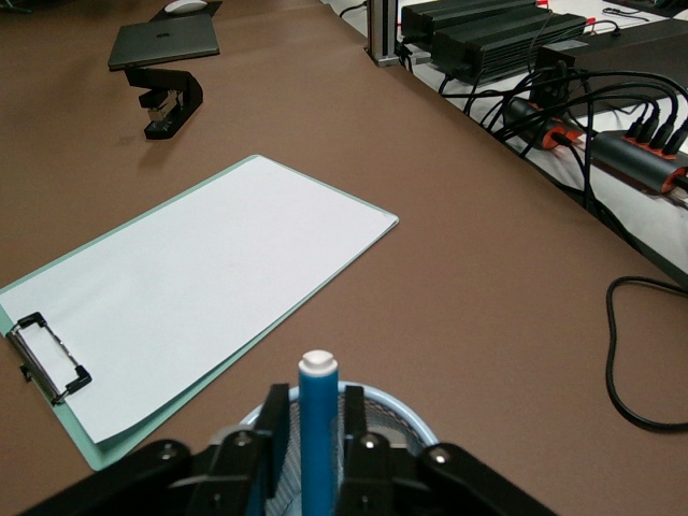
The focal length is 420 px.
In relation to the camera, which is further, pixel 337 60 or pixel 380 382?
pixel 337 60

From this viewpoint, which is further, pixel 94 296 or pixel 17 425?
pixel 94 296

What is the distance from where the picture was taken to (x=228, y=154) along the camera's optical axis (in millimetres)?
524

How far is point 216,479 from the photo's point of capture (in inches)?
3.80

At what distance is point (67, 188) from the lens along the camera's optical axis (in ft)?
1.591

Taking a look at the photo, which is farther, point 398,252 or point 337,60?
point 337,60

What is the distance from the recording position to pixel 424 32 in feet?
2.553

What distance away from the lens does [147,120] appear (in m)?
0.615

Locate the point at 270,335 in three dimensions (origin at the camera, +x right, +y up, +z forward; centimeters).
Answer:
(-5.7, -5.7, 31.3)

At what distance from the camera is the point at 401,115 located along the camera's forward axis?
579 millimetres

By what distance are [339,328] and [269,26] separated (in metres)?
0.904

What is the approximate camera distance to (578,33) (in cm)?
70.7

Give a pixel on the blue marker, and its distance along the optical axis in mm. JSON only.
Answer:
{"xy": [317, 431], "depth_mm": 155}

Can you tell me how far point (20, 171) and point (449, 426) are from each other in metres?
0.586

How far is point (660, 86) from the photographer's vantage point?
40.6 centimetres

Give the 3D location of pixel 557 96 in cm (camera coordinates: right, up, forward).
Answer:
(24.9, 19.3, 48.7)

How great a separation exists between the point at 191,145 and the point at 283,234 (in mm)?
242

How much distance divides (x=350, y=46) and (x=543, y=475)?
2.648ft
